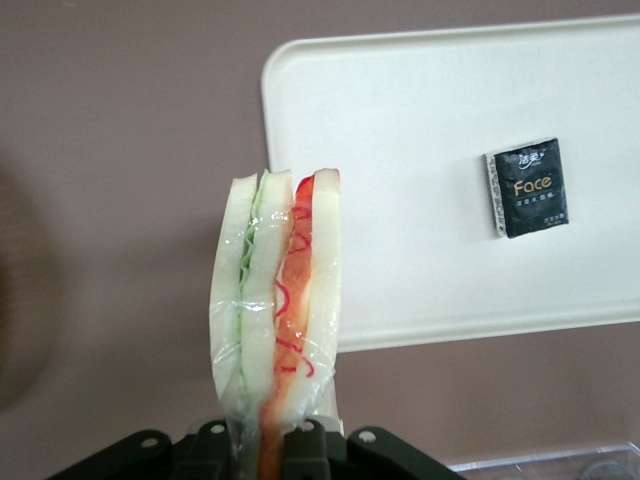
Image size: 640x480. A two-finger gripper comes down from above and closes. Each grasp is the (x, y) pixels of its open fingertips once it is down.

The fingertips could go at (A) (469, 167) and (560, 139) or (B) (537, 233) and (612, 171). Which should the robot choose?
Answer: A

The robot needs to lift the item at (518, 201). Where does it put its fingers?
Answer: [[474, 193], [567, 183]]

